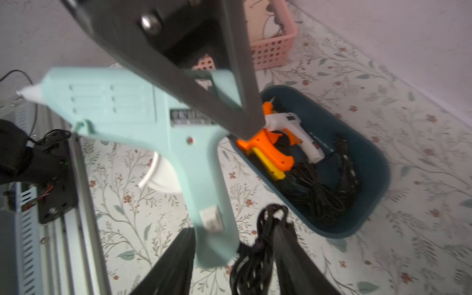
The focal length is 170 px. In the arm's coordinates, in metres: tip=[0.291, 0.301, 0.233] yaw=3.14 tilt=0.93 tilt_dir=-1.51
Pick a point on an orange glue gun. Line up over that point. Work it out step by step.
Orange glue gun: pixel (271, 151)
Where the gripper would land: (235, 238)
Offset right in the picture ≈ 0.049 m
Offset up in the picture ≈ 0.124 m
Picture right, in the arm's axes = (cos(yaw), sin(yaw)) = (cos(3.14), sin(3.14)) = (-1.000, 0.002)
Picture up, in the arm's axes = (-sin(yaw), cos(yaw)) = (-0.002, -1.000)
Move = offset right × picture right + offset up × picture up = 0.049 × (-1.000, 0.002) + 0.124 × (-0.002, -1.000) = (-0.049, -0.124) m
New position = tip + move = (0.291, 0.301) + (-0.049, -0.124) = (0.242, 0.177) m
Distance to move = √((-0.049)² + (-0.124)²) = 0.133 m
Lined up before moving (within 0.02 m)? 0.133 ≥ 0.02, so no
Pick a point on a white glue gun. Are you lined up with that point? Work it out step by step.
White glue gun: pixel (294, 127)
Where the gripper would land: (235, 238)
Offset right in the picture ≈ 0.097 m
Offset up in the picture ≈ 0.170 m
Picture right, in the arm's axes = (cos(yaw), sin(yaw)) = (cos(3.14), sin(3.14)) = (-1.000, 0.002)
Picture up, in the arm's axes = (-sin(yaw), cos(yaw)) = (-0.002, -1.000)
Move = offset right × picture right + offset up × picture up = 0.097 × (-1.000, 0.002) + 0.170 × (-0.002, -1.000) = (-0.097, -0.170) m
New position = tip + move = (0.291, 0.301) + (-0.097, -0.170) = (0.194, 0.131) m
Distance to move = √((-0.097)² + (-0.170)²) = 0.196 m
Lined up (within 0.02 m)? 0.196 ≥ 0.02, so no
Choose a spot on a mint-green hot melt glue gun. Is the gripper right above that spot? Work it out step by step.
Mint-green hot melt glue gun: pixel (127, 110)
Where the gripper would land: (235, 238)
Offset right in the picture ≈ -0.049 m
Offset up in the picture ≈ 0.052 m
Picture right, in the arm's axes = (cos(yaw), sin(yaw)) = (cos(3.14), sin(3.14)) = (-1.000, 0.002)
Picture up, in the arm's axes = (-sin(yaw), cos(yaw)) = (-0.002, -1.000)
Move = offset right × picture right + offset up × picture up = -0.049 × (-1.000, 0.002) + 0.052 × (-0.002, -1.000) = (0.049, -0.052) m
New position = tip + move = (0.291, 0.301) + (0.049, -0.052) = (0.340, 0.249) m
Distance to move = √(0.049² + (-0.052)²) = 0.071 m
Lined up (within 0.02 m)? 0.071 ≥ 0.02, so no
